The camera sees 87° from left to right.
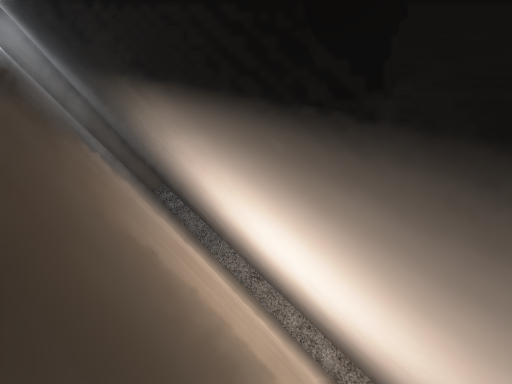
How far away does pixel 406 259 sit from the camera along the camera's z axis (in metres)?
0.213

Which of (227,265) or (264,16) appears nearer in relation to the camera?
(264,16)

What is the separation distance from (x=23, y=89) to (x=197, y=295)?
2.233 feet

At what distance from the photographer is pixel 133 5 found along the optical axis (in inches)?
9.33

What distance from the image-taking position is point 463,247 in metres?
0.154

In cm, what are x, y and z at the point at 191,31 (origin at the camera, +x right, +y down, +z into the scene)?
(-4.7, -11.8, 19.8)

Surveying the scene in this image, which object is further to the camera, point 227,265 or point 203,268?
point 227,265

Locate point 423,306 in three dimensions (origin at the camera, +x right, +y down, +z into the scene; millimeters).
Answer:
(159, 109, 256)

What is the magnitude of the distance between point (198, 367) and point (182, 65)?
0.244 m

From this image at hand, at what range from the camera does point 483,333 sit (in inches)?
8.25

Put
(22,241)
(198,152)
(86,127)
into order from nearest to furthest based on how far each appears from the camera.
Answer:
(22,241) → (198,152) → (86,127)

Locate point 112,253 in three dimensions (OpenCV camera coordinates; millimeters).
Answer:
(-102, 44, 193)

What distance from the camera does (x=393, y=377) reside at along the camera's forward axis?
0.790 metres

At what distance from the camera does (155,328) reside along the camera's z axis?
0.148 meters

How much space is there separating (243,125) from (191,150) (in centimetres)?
28.7

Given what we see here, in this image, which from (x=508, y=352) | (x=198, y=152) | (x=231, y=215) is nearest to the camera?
(x=508, y=352)

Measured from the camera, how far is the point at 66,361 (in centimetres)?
7.9

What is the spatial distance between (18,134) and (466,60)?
33.3 centimetres

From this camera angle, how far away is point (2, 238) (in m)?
0.103

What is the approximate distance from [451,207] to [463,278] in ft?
0.232

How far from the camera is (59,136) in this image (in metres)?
0.475

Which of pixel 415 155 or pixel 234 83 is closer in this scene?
pixel 415 155

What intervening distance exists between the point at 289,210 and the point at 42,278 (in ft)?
0.885
